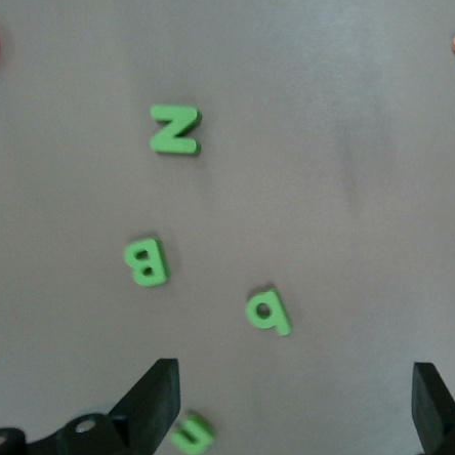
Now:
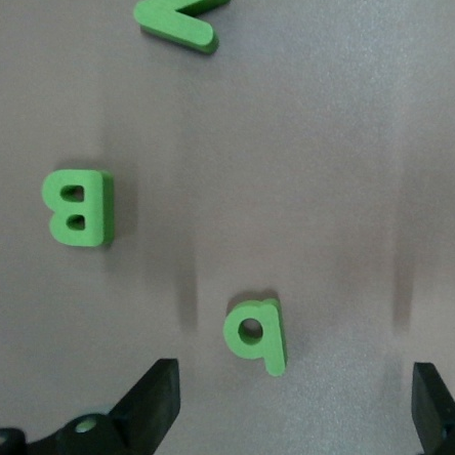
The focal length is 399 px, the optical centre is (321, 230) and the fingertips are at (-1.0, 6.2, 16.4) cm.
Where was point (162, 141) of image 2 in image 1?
[184, 212]
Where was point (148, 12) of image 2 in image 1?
[157, 142]
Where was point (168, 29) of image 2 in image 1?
[171, 149]
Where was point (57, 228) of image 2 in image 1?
[138, 277]
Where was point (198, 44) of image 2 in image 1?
[189, 152]
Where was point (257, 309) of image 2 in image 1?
[264, 296]
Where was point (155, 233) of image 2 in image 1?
[193, 266]
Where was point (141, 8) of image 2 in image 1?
[154, 141]
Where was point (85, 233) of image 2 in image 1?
[154, 276]
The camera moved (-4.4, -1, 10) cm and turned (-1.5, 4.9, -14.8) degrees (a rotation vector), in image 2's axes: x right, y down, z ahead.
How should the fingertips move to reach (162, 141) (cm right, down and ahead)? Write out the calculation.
In image 1: (184, 212)
Lens distortion: small, but the parallax is too slight for a reliable depth
Depth by eye ≈ 16.5 cm
Right of the camera = (x - centre x) * depth / focal length = (162 - 321) * 16.5 / 399 = -6.6 cm
Down from the camera = (y - centre y) * depth / focal length = (141 - 230) * 16.5 / 399 = -3.7 cm
From the fingertips = (right, down, depth) - fingertips = (-6.6, -3.7, 16.5) - (-1.0, 6.2, 16.4) = (-5.6, -9.9, 0.1) cm
Would the fingertips close on that exact spot? no
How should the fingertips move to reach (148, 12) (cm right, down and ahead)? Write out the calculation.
In image 1: (157, 142)
Lens distortion: small
Without the rotation = (157, 142) rotated by (1.5, -4.9, 14.8) degrees = (146, 82)
Shift in y = 82 - 12 = 70 px
Pixels from centre = 82 - 230 = -148 px
Depth = (focal length * move down - pixels from centre * move ahead) / shift = (399 * (-1) - (-148) * 10) / 70 = (-399 - (-1480)) / 70 = 1081 / 70 = 15.4 cm
Right of the camera = (x - centre x) * depth / focal length = (148 - 321) * 15.4 / 399 = -6.7 cm
Down from the camera = (y - centre y) * depth / focal length = (12 - 230) * 15.4 / 399 = -8.4 cm
From the fingertips = (right, down, depth) - fingertips = (-6.7, -8.4, 15.4) - (-1.0, 6.2, 16.4) = (-5.7, -14.6, -1.0) cm
Would the fingertips close on that exact spot? no
